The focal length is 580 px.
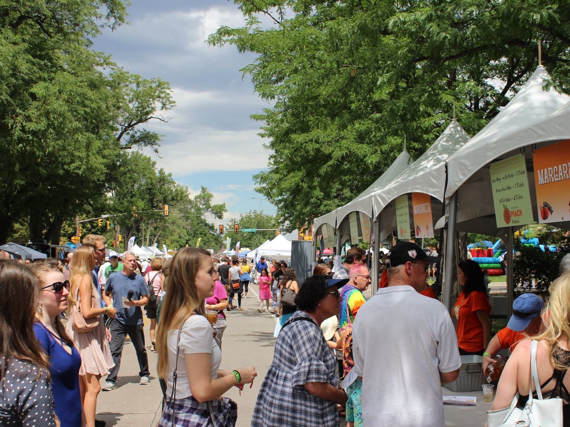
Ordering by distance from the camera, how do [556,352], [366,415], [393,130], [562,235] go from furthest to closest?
1. [562,235]
2. [393,130]
3. [366,415]
4. [556,352]

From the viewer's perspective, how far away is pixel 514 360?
8.32ft

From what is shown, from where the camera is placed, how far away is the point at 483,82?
15.4m

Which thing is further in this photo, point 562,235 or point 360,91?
point 562,235

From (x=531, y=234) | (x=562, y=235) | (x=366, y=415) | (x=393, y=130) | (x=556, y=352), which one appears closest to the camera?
(x=556, y=352)

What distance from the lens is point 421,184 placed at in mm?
6489

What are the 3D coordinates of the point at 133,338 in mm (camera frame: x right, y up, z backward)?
(-2199, -1826, -8384)

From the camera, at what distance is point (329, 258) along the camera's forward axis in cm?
1936

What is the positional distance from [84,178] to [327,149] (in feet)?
60.7

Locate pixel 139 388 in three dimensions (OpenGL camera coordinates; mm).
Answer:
(-2051, -2475, -8142)

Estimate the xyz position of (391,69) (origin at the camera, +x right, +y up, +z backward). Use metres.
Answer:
(1.66, 2.25, -8.98)

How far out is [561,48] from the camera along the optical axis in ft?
30.3

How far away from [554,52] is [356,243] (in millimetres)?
5068

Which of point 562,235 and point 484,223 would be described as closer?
point 484,223

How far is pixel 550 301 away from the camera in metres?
2.59

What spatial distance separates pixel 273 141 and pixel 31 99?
8.70 metres

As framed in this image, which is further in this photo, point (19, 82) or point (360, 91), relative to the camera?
point (19, 82)

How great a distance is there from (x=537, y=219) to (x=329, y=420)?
4843mm

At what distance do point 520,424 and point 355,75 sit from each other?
8247mm

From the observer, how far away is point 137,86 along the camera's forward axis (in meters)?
39.0

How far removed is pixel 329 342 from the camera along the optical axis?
226 inches

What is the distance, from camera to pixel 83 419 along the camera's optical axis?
10.5ft

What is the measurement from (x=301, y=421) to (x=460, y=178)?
308cm
